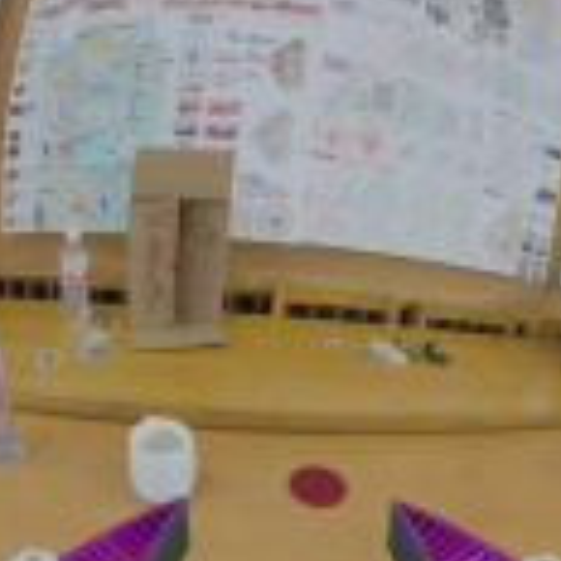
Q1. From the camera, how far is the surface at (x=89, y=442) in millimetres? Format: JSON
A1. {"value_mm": 605}

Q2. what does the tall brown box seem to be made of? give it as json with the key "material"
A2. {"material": "cardboard"}

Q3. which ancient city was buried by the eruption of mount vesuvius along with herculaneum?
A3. pompeii

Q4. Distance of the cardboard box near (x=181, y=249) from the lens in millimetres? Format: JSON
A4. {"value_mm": 935}

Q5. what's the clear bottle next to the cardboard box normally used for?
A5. it's normally used for holding water or another drink.

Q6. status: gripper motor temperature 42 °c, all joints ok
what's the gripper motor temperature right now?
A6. the gripper motor is at 42 °c.

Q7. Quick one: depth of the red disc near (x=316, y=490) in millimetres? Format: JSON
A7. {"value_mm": 572}

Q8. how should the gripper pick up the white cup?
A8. grip it gently around the sides and keep it upright in case there's something in it.

